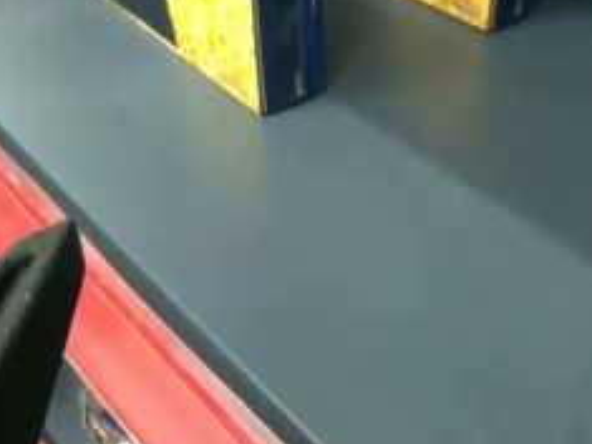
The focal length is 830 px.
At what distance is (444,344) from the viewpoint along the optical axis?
25.6 centimetres

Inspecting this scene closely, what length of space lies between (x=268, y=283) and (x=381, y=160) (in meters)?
0.079

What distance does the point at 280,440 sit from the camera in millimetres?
232

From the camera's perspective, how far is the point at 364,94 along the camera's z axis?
366 mm

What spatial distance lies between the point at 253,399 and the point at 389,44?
21.0 centimetres

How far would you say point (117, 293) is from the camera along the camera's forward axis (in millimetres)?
293

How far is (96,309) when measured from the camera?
304 mm

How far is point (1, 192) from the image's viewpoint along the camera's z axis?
34.7cm

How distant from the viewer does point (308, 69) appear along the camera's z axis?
0.353 meters

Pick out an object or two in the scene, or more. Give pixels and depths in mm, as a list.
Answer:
- grey shelf (500, 303): 268 mm

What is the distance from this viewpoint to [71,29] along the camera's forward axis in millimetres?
426

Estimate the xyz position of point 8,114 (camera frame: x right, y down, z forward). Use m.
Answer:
(-0.125, -0.046, 0.371)

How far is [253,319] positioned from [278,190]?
66mm

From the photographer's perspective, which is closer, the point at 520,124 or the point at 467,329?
the point at 467,329

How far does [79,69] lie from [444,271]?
21.0cm

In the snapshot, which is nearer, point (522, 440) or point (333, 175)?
point (522, 440)

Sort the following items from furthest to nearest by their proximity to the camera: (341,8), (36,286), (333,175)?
(341,8) > (333,175) > (36,286)

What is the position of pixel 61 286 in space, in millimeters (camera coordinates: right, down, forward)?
(-32, 9, 116)
